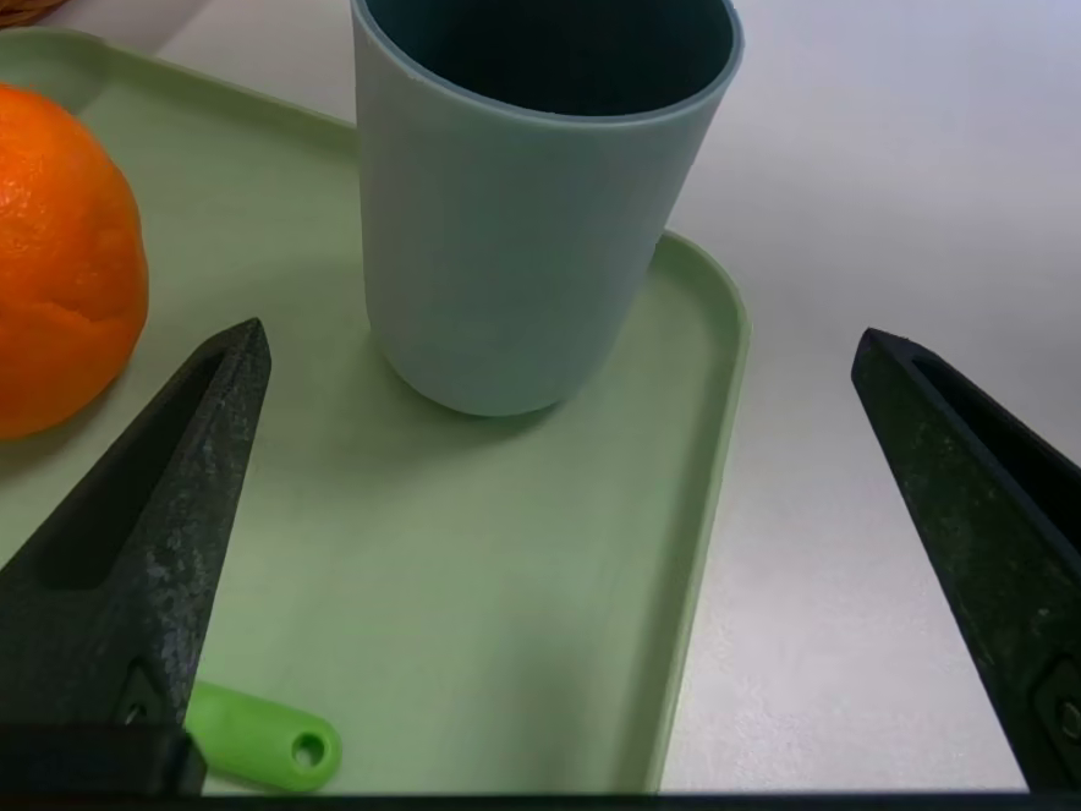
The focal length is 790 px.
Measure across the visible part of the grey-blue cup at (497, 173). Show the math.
True size ≈ 6.4 cm
Edges: (361, 173), (687, 173)
Size in the image = 687 − 361 = 326 px
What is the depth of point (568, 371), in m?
0.196
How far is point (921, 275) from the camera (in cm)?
26.9
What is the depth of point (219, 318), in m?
0.221
